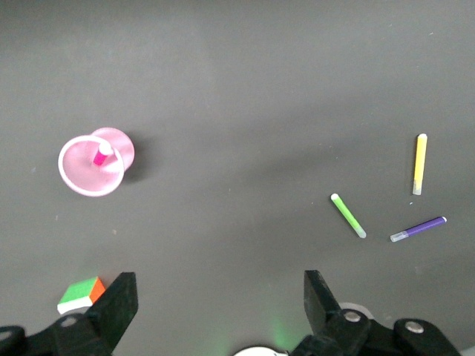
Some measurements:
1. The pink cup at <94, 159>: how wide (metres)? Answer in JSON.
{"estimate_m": 0.118}
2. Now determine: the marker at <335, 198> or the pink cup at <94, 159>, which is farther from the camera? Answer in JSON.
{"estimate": "marker"}
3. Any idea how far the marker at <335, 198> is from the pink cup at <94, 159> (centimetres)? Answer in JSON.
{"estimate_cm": 45.6}
